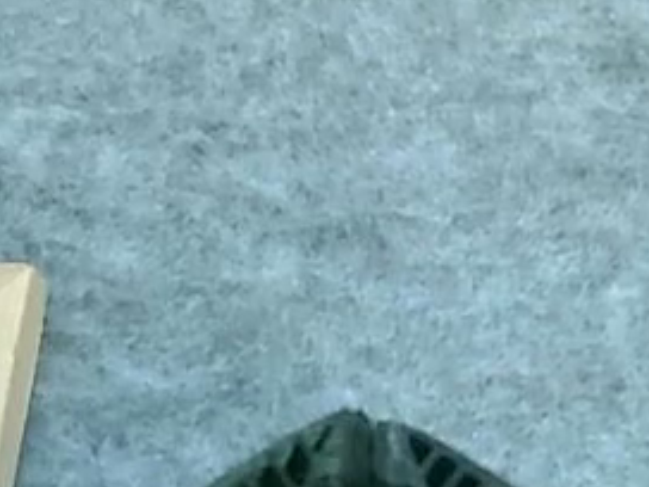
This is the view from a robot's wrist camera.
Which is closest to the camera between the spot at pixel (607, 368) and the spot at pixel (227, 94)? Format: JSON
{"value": "spot at pixel (607, 368)"}

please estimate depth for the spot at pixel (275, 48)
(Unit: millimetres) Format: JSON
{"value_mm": 205}

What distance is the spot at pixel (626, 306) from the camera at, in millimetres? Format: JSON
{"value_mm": 175}

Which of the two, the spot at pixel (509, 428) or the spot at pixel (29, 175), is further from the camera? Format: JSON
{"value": "spot at pixel (29, 175)"}

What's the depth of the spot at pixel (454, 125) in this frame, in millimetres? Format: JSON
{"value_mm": 193}

